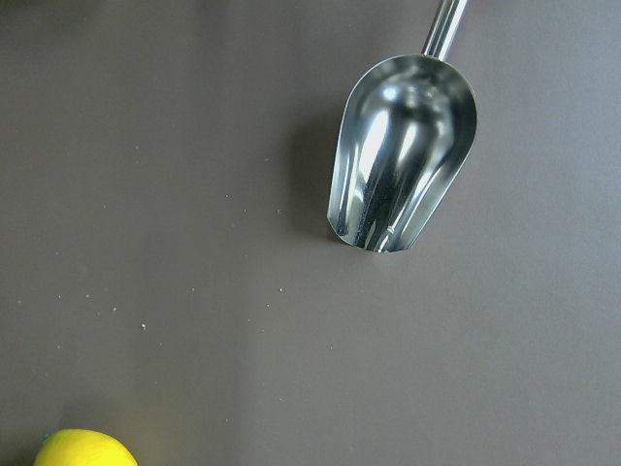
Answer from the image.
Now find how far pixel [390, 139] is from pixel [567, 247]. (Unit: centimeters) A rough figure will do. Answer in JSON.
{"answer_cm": 17}
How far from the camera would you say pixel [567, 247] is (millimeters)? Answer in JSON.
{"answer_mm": 369}
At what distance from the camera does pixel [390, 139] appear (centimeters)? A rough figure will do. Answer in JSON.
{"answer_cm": 35}
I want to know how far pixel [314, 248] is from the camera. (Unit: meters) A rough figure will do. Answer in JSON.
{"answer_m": 0.37}
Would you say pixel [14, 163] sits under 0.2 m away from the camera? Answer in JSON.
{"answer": false}
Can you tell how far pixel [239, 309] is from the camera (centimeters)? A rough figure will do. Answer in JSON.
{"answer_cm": 36}
